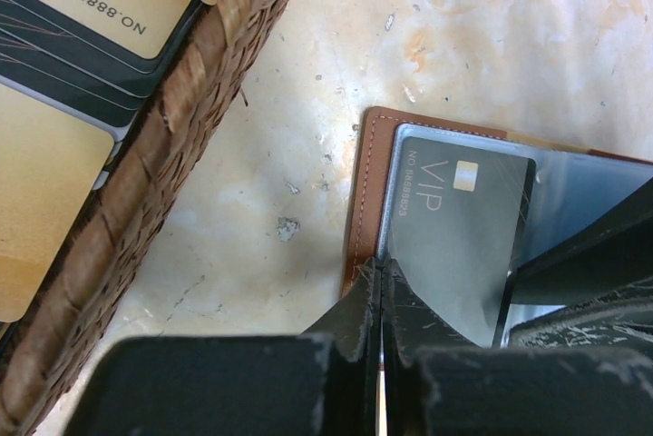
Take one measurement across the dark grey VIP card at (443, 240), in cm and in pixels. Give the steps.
Actual size ≈ 5.6 cm
Opposite edges: (383, 229), (516, 254)
Size in the image = sqrt((516 - 383)^2 + (254 - 229)^2) = 135 px
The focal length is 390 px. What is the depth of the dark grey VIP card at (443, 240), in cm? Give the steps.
Depth = focal length * actual size / size in the image = 390 * 5.6 / 135 = 16.2 cm
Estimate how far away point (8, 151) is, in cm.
9.5
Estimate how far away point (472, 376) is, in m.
0.031
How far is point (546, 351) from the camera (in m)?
0.033
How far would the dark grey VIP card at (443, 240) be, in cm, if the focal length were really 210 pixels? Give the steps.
Depth = focal length * actual size / size in the image = 210 * 5.6 / 135 = 8.7 cm
